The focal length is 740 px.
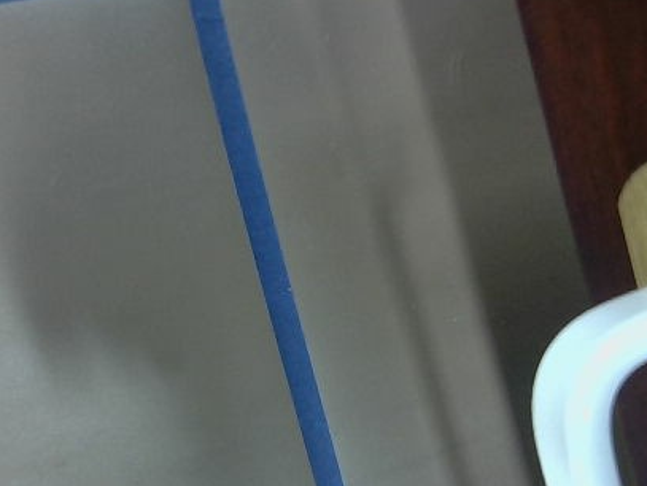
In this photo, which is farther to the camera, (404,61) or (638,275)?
(404,61)

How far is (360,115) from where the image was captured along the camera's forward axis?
0.265 metres

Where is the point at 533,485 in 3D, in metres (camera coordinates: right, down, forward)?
(0.083, 0.096, 0.285)

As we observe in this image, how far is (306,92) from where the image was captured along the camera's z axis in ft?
0.855

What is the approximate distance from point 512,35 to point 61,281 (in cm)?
18.4

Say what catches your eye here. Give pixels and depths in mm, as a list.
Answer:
- handle (600, 448): 127 mm

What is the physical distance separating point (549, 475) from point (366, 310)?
0.450 feet

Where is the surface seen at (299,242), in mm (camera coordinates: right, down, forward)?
(-8, 0, 260)

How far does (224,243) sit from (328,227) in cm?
3.7

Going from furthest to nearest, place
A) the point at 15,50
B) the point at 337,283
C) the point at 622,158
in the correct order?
the point at 337,283, the point at 15,50, the point at 622,158

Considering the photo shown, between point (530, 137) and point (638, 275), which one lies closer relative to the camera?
point (638, 275)

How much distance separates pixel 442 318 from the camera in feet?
0.899

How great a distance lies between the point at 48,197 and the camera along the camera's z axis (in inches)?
9.44

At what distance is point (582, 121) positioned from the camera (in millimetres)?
151

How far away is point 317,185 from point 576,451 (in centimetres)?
15.3

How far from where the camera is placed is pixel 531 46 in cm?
16.0

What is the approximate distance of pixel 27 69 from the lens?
0.782ft

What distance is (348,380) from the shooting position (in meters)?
0.265
